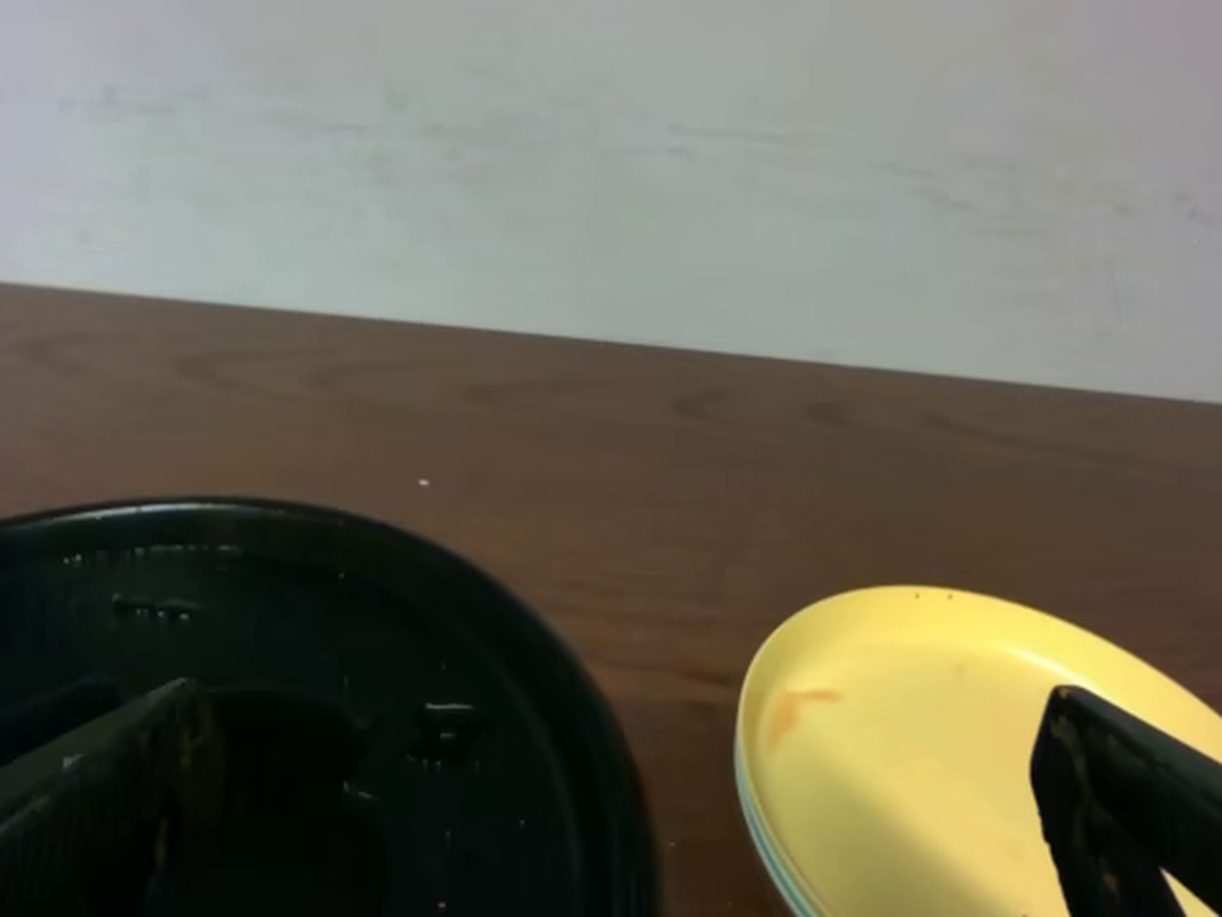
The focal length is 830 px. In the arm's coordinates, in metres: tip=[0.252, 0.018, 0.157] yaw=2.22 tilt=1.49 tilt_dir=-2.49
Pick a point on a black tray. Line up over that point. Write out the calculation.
Black tray: pixel (243, 594)
Spot straight below the gripper: below the picture
Gap right in the picture ≈ -0.158 m
Gap up in the picture ≈ 0.213 m
Picture right, in the arm's axes = (cos(yaw), sin(yaw)) = (cos(2.22), sin(2.22)) = (-0.605, 0.797)
Picture up, in the arm's axes = (-sin(yaw), cos(yaw)) = (-0.797, -0.605)
Move = gap right × picture right + gap up × picture up = -0.158 × (-0.605, 0.797) + 0.213 × (-0.797, -0.605) = (-0.074, -0.255) m
Goal = tip + move = (0.252, 0.018) + (-0.074, -0.255) = (0.178, -0.237) m
Distance to move = √((-0.074)² + (-0.255)²) = 0.266 m
Lined up before the move (within 0.02 m)? 0.266 ≥ 0.02, so no
